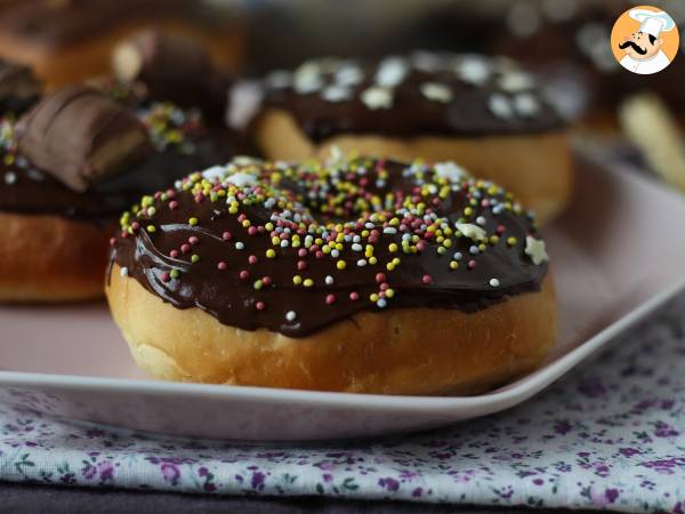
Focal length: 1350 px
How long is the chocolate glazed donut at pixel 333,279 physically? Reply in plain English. Lengthwise, the chocolate glazed donut at pixel 333,279 comes in at around 87 millimetres.
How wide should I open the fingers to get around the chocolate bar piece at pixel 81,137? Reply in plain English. The real width of the chocolate bar piece at pixel 81,137 is roughly 24 millimetres.
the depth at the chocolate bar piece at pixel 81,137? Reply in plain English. The photo places the chocolate bar piece at pixel 81,137 at a depth of 303 millimetres.
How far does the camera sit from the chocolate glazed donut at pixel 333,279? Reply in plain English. From where the picture was taken, the chocolate glazed donut at pixel 333,279 is about 260 millimetres away.
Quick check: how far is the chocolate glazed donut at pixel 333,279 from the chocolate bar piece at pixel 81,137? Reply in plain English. In the real scene, the chocolate glazed donut at pixel 333,279 and the chocolate bar piece at pixel 81,137 are separated by 78 millimetres, point to point.
